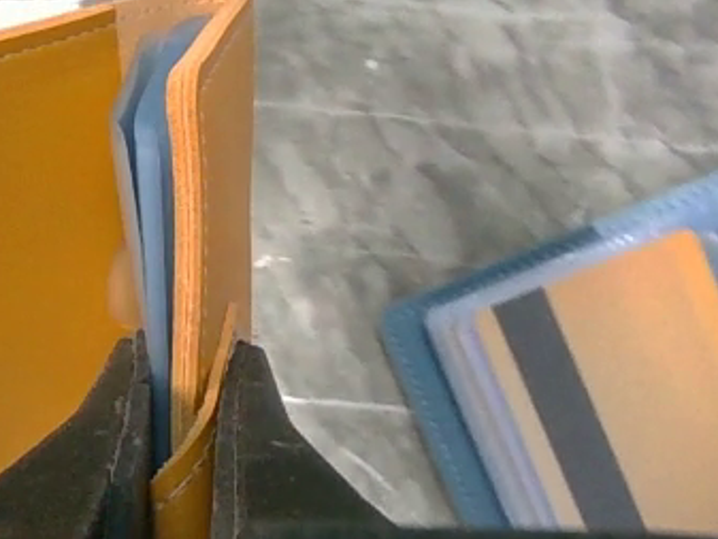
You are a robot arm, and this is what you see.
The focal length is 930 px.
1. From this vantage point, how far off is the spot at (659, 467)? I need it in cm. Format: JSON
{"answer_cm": 22.9}
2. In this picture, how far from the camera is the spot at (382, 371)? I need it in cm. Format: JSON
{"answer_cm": 24.7}
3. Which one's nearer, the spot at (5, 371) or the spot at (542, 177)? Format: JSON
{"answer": "spot at (5, 371)"}
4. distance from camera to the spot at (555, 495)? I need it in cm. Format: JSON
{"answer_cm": 23.0}
